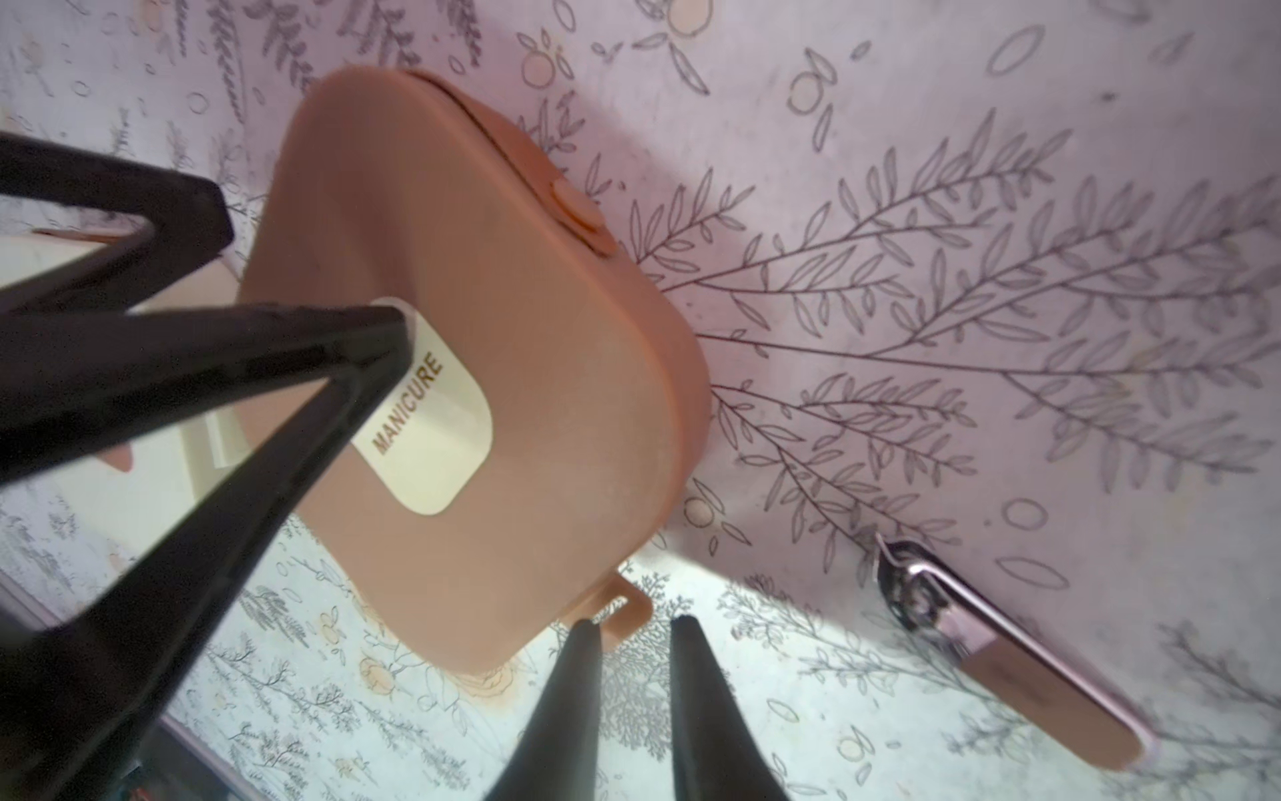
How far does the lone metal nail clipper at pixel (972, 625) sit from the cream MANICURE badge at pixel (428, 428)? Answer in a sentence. The segment joining the cream MANICURE badge and the lone metal nail clipper has a length of 11.3 centimeters.
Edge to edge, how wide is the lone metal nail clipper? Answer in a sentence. The estimated width of the lone metal nail clipper is 1.3 centimeters.
